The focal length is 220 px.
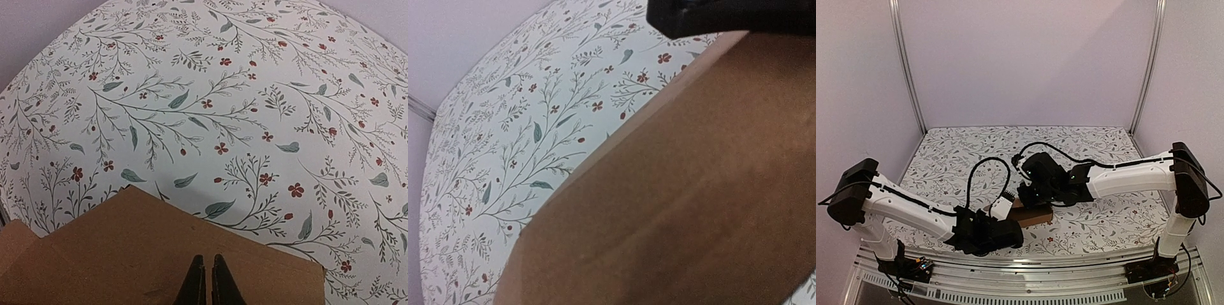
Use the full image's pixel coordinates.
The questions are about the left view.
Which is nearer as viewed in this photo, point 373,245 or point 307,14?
point 373,245

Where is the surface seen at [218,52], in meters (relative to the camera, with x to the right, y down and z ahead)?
(0.019, -0.148, 0.301)

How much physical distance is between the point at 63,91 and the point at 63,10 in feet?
0.93

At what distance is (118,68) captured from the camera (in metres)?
0.30

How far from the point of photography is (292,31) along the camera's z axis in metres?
0.32

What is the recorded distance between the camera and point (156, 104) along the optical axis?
269 mm

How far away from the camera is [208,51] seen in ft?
0.99

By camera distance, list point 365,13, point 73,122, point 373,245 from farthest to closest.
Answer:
point 365,13 → point 73,122 → point 373,245

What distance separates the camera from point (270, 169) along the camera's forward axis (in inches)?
8.86

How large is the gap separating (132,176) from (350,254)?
256mm

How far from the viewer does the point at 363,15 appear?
1.054 feet

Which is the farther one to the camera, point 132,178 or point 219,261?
point 132,178

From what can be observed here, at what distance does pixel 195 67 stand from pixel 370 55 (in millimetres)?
323

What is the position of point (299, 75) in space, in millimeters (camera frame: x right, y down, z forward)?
(133, -107, 276)

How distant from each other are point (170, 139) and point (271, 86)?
0.15 m

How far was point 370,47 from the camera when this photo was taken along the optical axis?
30.2 centimetres

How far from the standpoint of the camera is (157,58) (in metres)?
0.30
